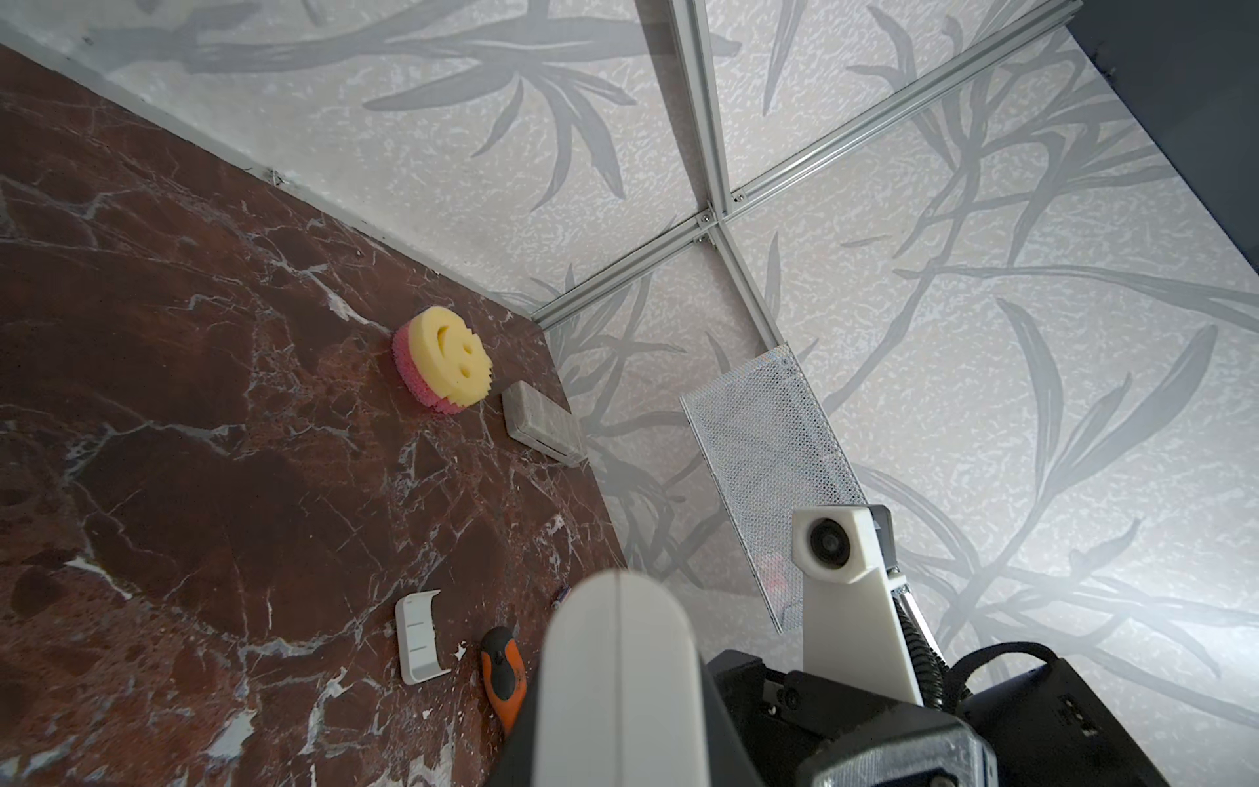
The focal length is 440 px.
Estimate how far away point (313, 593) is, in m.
0.273
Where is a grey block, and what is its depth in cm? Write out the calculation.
Location: (543, 425)
Endpoints: (529, 447), (558, 405)
Span in the image = sqrt((558 - 529)^2 + (447 - 405)^2) = 51 px
True span ≈ 7.2 cm
Distance = focal length * true span / span in the image = 440 * 7.2 / 51 = 62.1 cm
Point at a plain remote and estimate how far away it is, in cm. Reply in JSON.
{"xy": [421, 637], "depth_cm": 32.2}
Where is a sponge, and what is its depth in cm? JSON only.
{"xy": [446, 364], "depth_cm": 43.2}
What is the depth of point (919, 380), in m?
0.686
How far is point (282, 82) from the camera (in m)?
0.355
